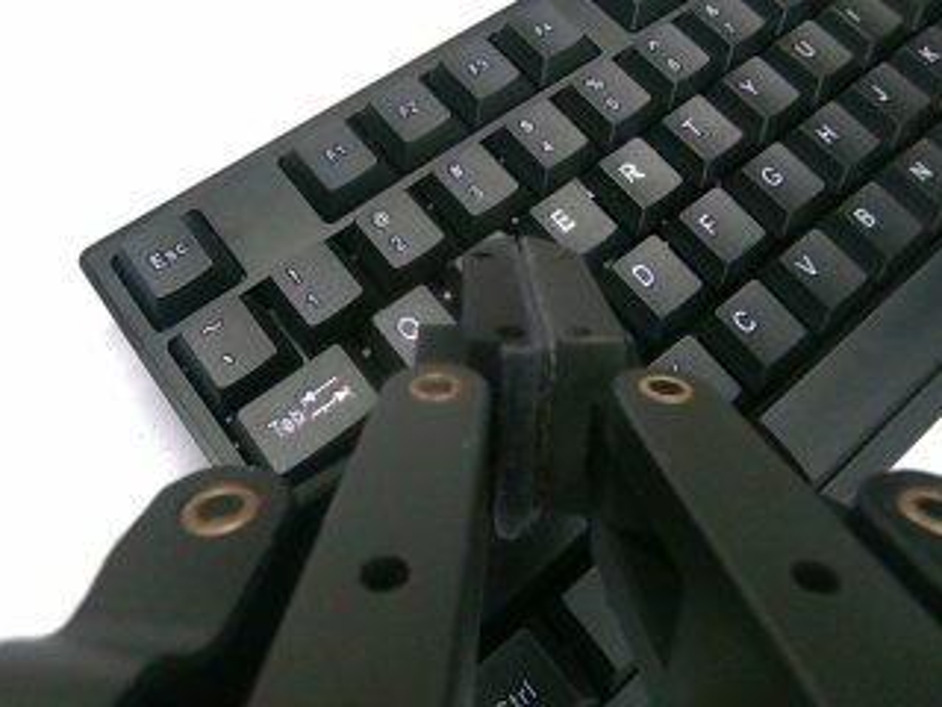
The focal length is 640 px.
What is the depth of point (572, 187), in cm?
12.8
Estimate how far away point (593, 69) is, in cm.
14.0
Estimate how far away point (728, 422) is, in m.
0.073
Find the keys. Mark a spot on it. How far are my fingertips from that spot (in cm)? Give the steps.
Where the fingertips would meet: pixel (499, 325), depth: about 10.8 cm
Keys: pixel (731, 222), depth: about 12.7 cm
Ahead = object depth - fingertip depth = 12.7 - 10.8 = 1.9 cm
Right of the fingertips: about 4.7 cm
Down from the fingertips: about -2.1 cm
Total distance = sqrt(ahead^2 + right^2 + down^2) = sqrt(1.9^2 + 4.7^2 + (-2.1)^2) = 5.5 cm
